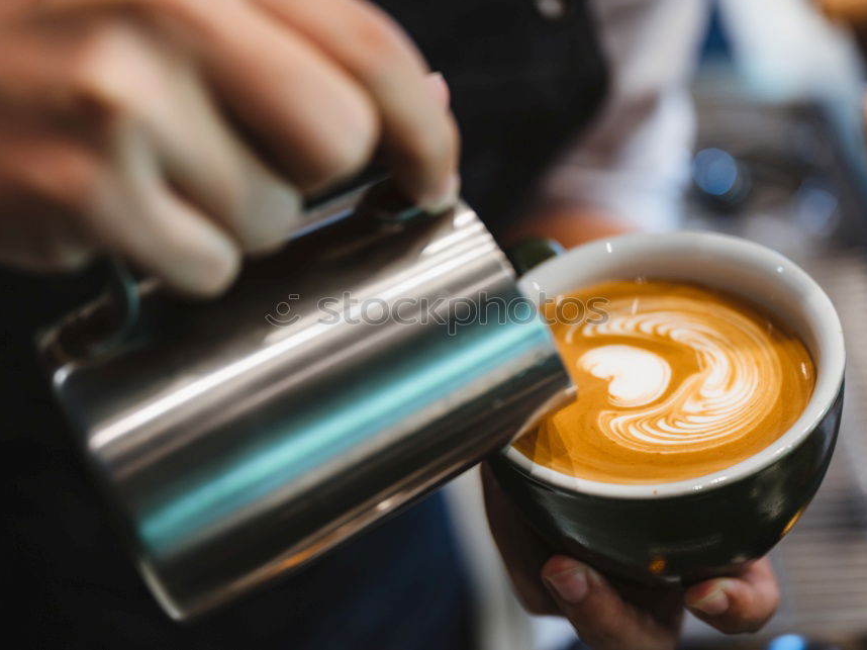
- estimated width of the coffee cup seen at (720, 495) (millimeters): 90
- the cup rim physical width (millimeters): 93
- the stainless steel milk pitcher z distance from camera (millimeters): 263
